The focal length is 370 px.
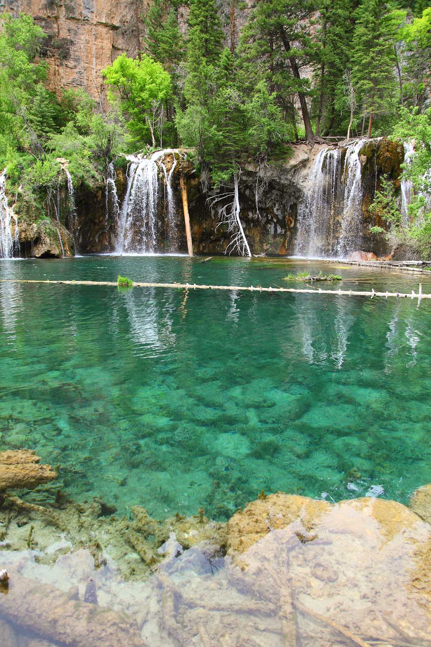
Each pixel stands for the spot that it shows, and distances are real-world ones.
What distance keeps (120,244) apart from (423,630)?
28654mm

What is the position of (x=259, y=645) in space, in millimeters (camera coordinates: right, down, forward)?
(215, 1570, 1831)

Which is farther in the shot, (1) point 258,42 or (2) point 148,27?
(2) point 148,27

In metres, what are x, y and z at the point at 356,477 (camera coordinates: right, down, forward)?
(1.24, 1.35, 3.29)

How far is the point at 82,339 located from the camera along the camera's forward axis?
722 cm

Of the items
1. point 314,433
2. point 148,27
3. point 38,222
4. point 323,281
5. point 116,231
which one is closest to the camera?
point 314,433

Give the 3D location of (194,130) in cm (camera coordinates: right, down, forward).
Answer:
(-141, -1323, 2564)

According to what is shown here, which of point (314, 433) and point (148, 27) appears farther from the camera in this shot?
point (148, 27)

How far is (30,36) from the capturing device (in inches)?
1404

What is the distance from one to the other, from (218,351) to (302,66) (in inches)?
1155

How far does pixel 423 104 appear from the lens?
33.9m

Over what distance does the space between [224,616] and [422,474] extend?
2.25 metres

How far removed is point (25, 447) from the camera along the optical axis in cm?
367

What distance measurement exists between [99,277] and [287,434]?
13046mm

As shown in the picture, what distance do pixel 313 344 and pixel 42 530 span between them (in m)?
5.53

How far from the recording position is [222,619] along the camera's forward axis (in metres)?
1.96

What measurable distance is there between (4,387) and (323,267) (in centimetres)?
1718

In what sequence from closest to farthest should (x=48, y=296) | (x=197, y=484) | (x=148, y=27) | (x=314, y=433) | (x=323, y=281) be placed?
1. (x=197, y=484)
2. (x=314, y=433)
3. (x=48, y=296)
4. (x=323, y=281)
5. (x=148, y=27)

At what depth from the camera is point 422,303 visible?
10.5 meters

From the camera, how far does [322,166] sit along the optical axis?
1018 inches

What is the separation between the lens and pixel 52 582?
219cm

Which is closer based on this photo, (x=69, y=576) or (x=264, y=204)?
(x=69, y=576)

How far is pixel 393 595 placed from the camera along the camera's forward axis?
6.82 feet
